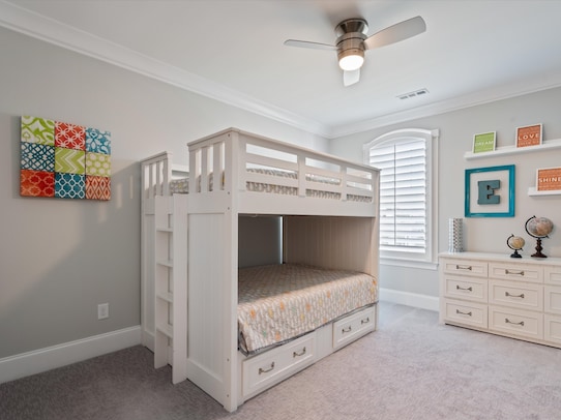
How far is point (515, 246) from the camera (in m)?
3.063
